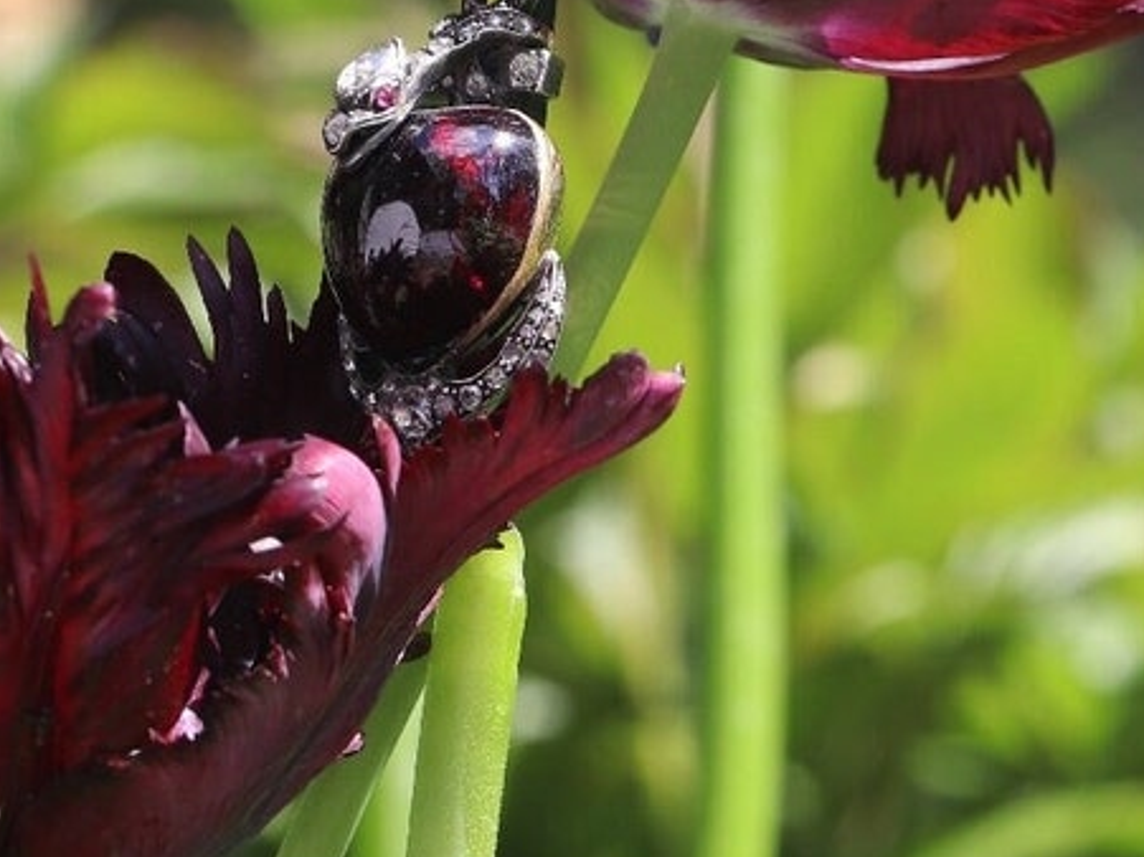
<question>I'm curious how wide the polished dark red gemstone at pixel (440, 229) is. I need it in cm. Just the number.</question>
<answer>1.5</answer>
